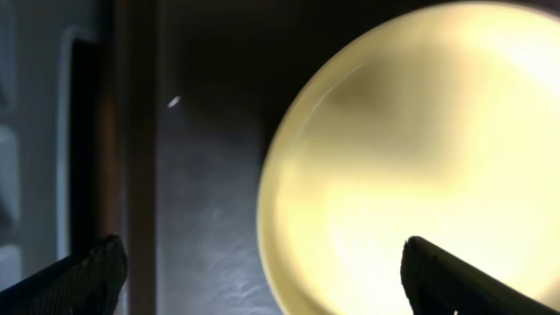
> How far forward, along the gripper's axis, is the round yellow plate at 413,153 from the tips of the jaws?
69 mm from the fingertips.
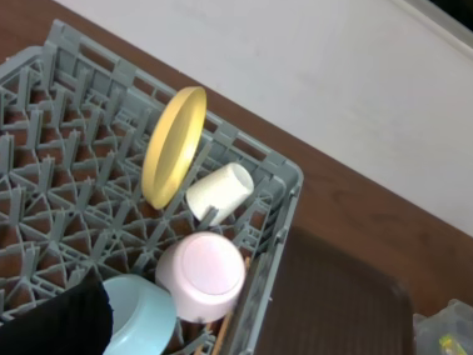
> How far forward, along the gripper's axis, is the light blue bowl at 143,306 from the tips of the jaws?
245 mm from the fingertips.
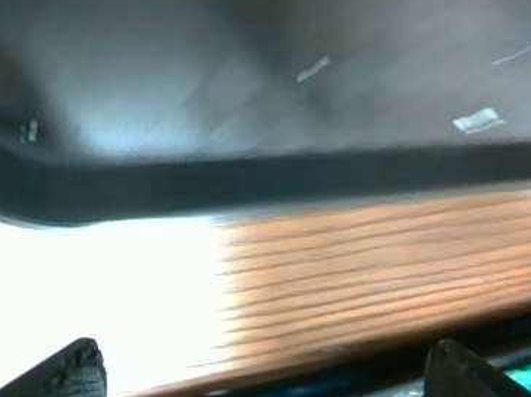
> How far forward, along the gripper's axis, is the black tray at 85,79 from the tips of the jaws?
55 mm from the fingertips.
